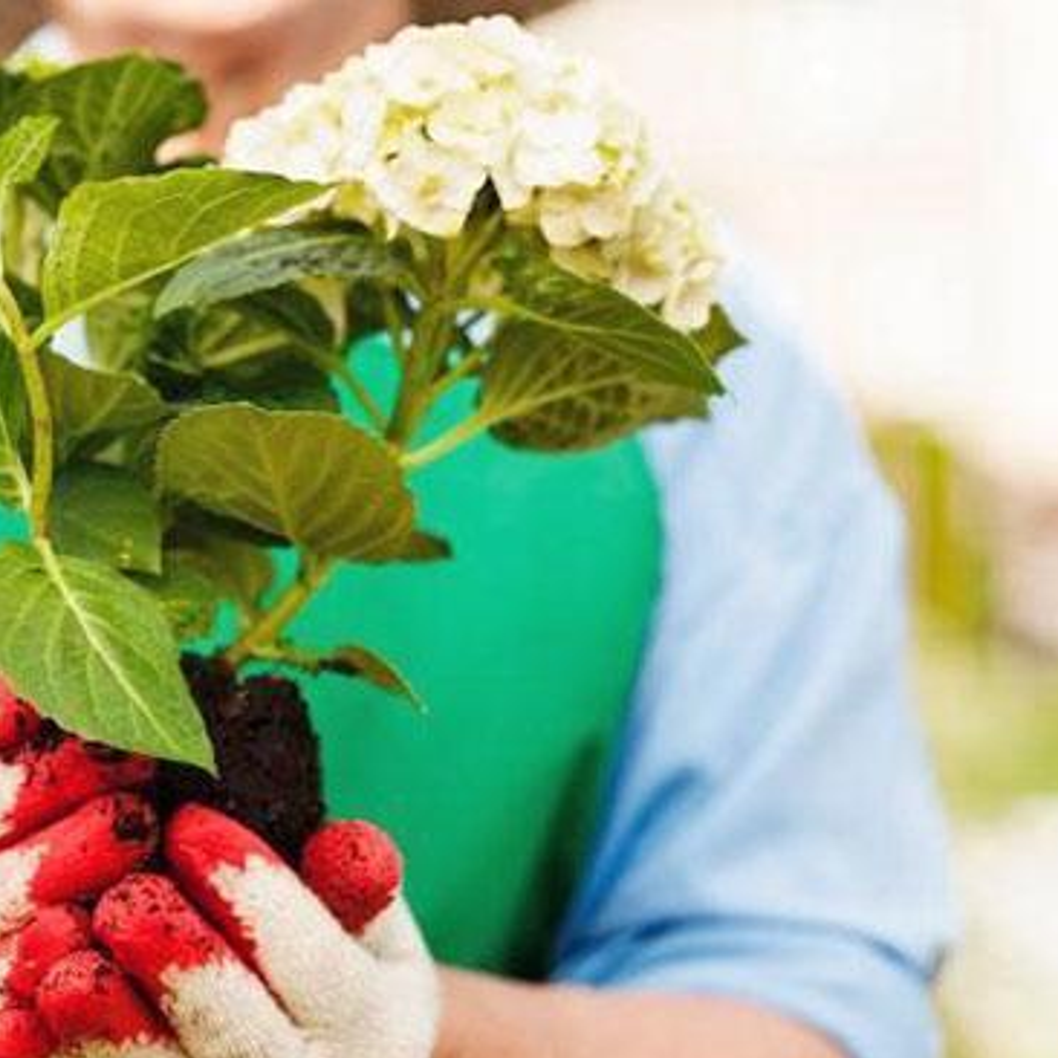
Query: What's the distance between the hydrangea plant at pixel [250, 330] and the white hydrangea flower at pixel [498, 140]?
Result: 5.2 inches
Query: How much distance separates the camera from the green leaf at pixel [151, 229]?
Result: 46.2 inches
